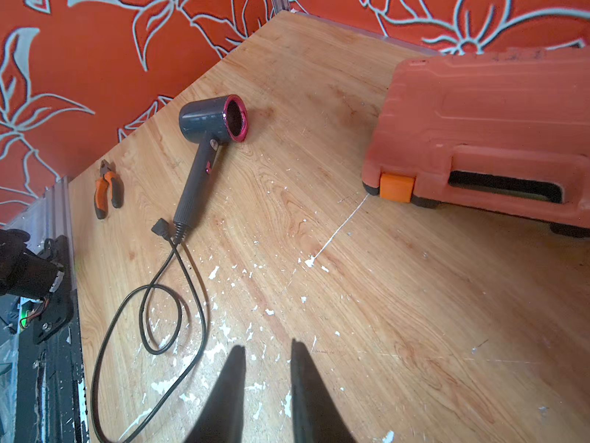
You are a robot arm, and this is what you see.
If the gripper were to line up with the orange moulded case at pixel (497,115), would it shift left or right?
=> right
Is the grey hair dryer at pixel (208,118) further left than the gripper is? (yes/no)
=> yes
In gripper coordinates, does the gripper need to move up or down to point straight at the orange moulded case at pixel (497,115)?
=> up
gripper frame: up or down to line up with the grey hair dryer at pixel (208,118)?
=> up
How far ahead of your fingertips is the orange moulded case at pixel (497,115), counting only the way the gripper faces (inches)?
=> 8.6 in
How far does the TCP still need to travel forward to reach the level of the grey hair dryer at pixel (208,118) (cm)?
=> 39.3 cm
